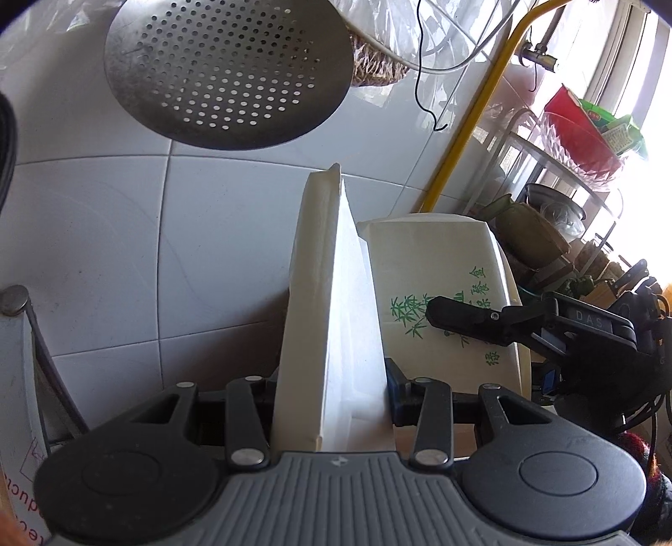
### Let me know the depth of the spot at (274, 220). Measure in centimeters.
Roughly 35.2 cm.

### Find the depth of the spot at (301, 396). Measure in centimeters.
Somewhere near 8.6 cm.

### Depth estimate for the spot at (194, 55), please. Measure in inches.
Its depth is about 5.9 in.

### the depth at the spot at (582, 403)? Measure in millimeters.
The camera is 155 mm from the spot at (582, 403).

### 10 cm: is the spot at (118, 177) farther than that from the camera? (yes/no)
Yes.

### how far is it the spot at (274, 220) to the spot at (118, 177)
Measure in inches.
About 7.2 in, straight-line.

